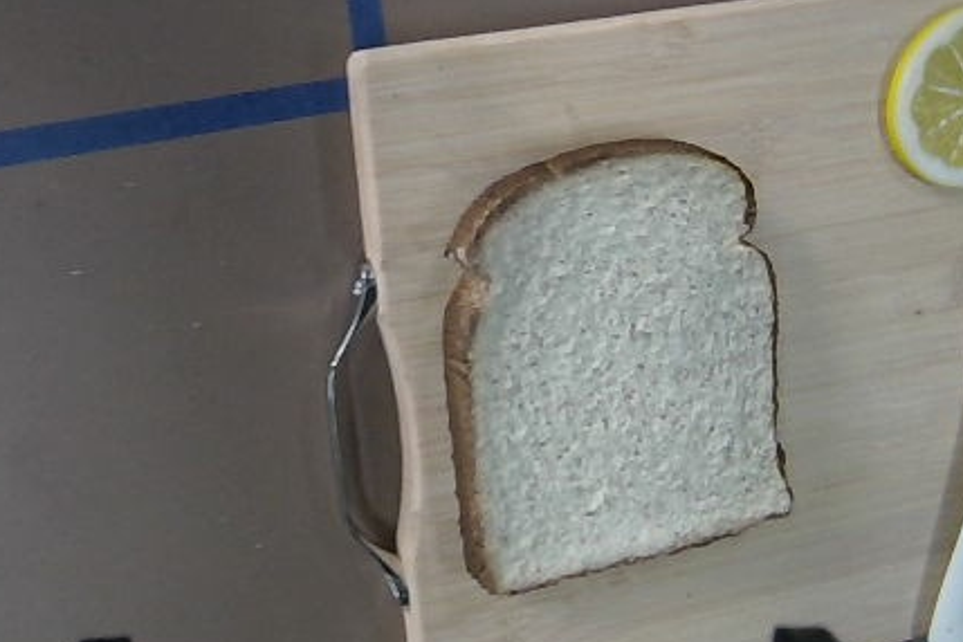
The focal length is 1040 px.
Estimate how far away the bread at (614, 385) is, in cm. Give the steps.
True size ≈ 13.5 cm
Edges: (589, 147), (634, 560)
Size in the image = √((634 − 589)² + (560 − 147)²) = 415 px
Distance from the camera = focal length × true size ÷ size in the image = 1040 × 13.5 ÷ 415 = 33.8 cm
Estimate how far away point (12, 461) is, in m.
0.312
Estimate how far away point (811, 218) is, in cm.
33.6
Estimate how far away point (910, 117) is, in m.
0.330
